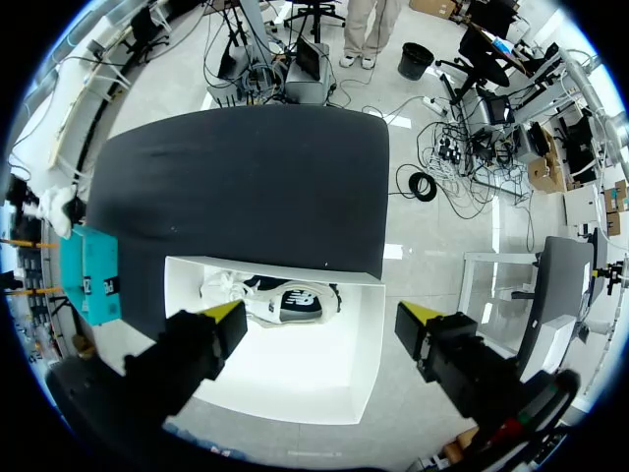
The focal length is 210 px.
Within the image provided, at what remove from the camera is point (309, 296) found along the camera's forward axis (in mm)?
386

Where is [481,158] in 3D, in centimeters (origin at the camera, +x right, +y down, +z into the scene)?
(120.0, -53.9, 111.1)

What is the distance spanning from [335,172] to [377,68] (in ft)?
5.171

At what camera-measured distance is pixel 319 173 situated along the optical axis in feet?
1.454

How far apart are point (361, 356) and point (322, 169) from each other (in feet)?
1.339

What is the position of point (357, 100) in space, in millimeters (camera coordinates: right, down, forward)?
(278, -945, 1264)

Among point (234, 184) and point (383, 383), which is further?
point (383, 383)

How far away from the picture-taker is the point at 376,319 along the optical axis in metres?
0.310

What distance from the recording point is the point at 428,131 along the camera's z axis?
4.067ft

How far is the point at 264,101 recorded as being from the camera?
109.0 cm

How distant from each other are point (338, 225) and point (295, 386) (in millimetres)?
405

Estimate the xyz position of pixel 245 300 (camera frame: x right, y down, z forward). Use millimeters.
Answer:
(-133, 124, 344)

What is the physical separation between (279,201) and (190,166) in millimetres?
275

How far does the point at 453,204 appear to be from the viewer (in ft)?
3.980

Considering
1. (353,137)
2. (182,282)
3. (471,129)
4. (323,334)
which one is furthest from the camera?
(471,129)

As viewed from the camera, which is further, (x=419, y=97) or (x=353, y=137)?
(x=419, y=97)

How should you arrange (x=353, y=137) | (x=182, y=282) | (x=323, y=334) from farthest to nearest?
(x=353, y=137)
(x=323, y=334)
(x=182, y=282)

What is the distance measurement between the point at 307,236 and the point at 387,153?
0.883 feet

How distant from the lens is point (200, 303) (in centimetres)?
39.1

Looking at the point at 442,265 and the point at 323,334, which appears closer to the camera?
the point at 323,334

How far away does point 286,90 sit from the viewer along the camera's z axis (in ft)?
3.305

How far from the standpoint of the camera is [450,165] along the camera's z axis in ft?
3.983

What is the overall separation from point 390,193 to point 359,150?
859 millimetres
